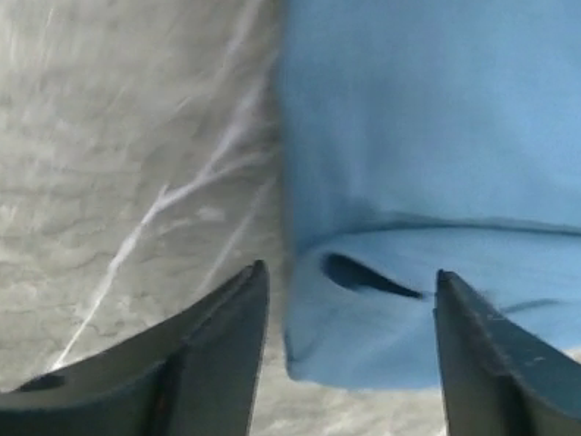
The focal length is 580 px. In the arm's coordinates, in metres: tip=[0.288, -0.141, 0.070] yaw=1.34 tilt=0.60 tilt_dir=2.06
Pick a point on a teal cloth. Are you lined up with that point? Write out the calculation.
Teal cloth: pixel (559, 72)
Going straight down, the gripper lands at: (280, 191)
Gap right in the picture ≈ 0.112 m
Gap up in the picture ≈ 0.028 m
Picture right, in the arm's axes = (cos(yaw), sin(yaw)) = (cos(1.34), sin(1.34)) = (0.229, 0.973)
Picture up, in the arm's axes = (-sin(yaw), cos(yaw)) = (-0.973, 0.229)
Move = gap right × picture right + gap up × picture up = 0.112 × (0.229, 0.973) + 0.028 × (-0.973, 0.229) = (-0.002, 0.115) m
Target = tip + move = (0.288, -0.141) + (-0.002, 0.115) = (0.286, -0.026) m
Distance to move = √((-0.002)² + 0.115²) = 0.115 m
Lined up (within 0.02 m)? 0.115 ≥ 0.02, so no
